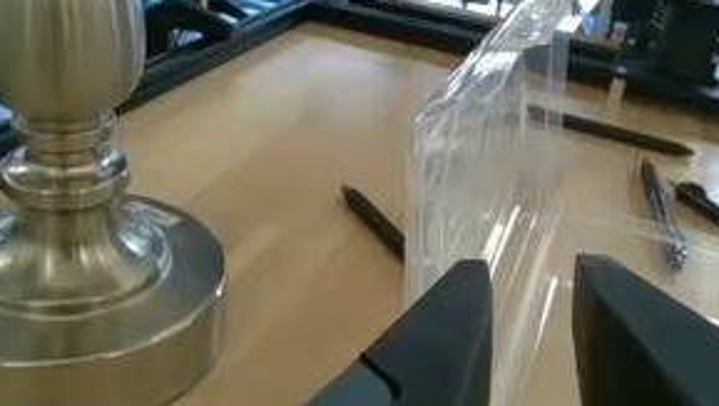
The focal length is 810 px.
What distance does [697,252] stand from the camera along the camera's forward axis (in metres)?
0.457

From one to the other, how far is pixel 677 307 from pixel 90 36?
24.2 cm

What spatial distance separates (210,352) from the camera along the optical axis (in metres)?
0.341

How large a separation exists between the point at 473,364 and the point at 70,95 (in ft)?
0.805

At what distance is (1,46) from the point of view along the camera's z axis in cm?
27.9

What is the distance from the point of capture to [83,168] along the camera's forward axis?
31.3 cm

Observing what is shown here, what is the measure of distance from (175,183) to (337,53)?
11.34 inches

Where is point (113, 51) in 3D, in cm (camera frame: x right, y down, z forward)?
(-8.6, -5.4, 28.9)

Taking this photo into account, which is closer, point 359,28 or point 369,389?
point 369,389

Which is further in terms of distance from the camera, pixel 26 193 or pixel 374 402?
pixel 26 193

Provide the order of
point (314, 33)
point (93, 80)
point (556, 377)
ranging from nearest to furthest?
point (93, 80), point (556, 377), point (314, 33)

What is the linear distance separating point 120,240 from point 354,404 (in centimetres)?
27.9

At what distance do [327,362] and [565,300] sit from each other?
5.32 inches

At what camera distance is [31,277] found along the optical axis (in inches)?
12.52

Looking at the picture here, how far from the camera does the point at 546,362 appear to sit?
0.366 meters

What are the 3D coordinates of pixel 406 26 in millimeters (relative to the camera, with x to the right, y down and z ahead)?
(47, -172, 775)

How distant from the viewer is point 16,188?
310mm

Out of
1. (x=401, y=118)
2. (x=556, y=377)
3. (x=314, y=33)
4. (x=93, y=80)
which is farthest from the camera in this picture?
(x=314, y=33)

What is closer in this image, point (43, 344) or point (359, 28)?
point (43, 344)

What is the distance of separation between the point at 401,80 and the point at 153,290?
40.5 cm

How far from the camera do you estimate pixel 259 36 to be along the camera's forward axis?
0.726m

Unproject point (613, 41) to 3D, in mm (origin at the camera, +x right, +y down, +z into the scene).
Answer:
(257, -163, 786)

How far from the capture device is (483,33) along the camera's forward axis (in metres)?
0.768
